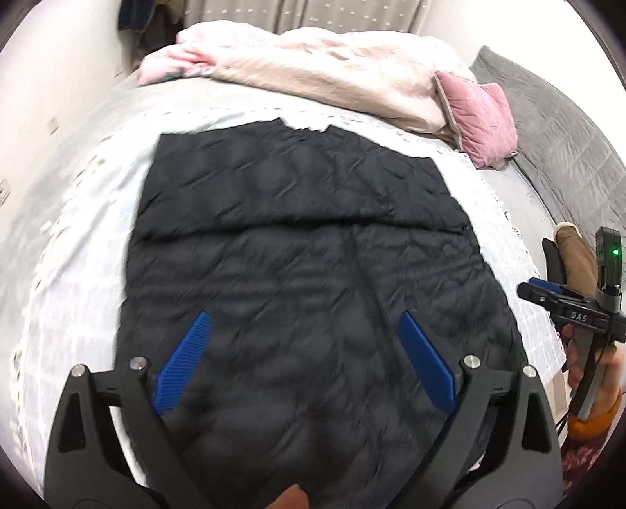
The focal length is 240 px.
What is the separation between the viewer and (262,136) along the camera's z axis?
41.8cm

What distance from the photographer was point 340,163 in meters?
0.398

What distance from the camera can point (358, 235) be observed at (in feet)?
1.096

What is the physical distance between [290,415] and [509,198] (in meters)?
1.014

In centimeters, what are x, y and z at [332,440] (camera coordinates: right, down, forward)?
(2.6, 17.7, 17.7)

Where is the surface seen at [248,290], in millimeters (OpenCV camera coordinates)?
(-60, 41, 254)

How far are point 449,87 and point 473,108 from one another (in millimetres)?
126

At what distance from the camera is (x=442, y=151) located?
71.2 centimetres

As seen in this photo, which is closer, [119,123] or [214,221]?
[214,221]

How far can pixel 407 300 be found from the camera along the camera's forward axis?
297mm

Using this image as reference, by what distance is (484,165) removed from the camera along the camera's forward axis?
75.6 centimetres

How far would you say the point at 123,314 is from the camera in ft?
0.657

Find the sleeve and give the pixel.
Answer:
[594,420]

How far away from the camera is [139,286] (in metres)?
0.216

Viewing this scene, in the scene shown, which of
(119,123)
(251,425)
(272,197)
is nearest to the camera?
(251,425)

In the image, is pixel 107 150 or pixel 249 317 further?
pixel 107 150

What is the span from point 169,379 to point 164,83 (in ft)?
3.038

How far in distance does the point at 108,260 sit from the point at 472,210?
0.765 meters
